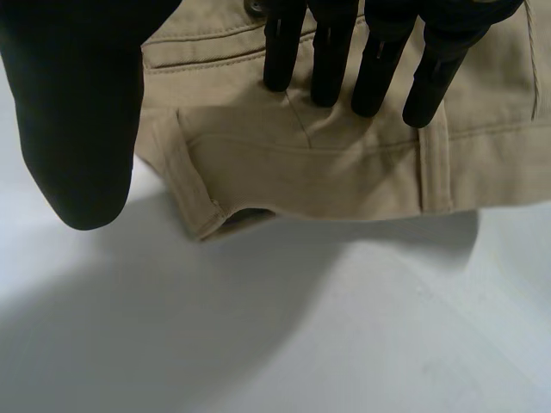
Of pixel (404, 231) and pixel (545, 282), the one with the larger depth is pixel (545, 282).
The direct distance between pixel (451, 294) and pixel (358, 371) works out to 8.3 centimetres.
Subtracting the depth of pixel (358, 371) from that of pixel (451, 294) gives 5.0 centimetres.
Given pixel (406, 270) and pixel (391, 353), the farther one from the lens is pixel (406, 270).
